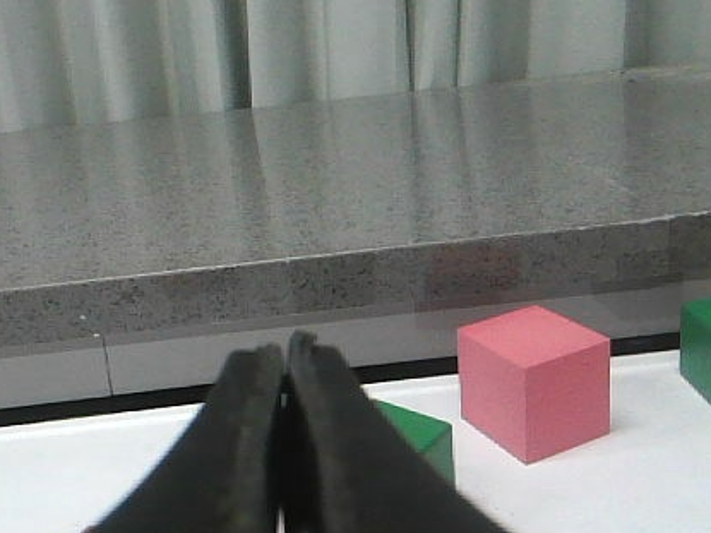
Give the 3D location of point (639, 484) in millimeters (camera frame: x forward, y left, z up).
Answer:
(473, -149, -114)

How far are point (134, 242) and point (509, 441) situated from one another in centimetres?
28.2

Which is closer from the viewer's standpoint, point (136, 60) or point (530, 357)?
point (530, 357)

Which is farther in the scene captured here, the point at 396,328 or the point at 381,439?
the point at 396,328

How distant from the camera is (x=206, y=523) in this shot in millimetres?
72

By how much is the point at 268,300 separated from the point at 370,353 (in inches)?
3.13

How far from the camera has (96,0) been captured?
3.048 ft

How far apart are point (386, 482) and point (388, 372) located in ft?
1.632

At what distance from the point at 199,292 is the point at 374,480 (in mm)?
468

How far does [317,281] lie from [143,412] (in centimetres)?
14.8

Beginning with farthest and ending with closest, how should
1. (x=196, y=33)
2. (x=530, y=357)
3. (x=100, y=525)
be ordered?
(x=196, y=33)
(x=530, y=357)
(x=100, y=525)

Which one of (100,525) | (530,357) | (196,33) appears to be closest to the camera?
(100,525)

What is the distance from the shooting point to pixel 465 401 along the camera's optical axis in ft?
1.706

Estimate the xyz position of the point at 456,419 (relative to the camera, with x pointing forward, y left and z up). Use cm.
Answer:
(53.3, -6.1, -9.3)

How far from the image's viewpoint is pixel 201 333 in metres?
0.551

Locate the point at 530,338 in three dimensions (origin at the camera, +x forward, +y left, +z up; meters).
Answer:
(0.488, -0.098, -0.040)

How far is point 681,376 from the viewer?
56.0cm

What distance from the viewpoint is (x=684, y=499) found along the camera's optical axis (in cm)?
45.8

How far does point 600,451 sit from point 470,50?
23.78 inches

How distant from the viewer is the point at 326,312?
21.94 inches

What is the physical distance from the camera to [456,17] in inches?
38.74

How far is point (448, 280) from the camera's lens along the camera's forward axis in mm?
558
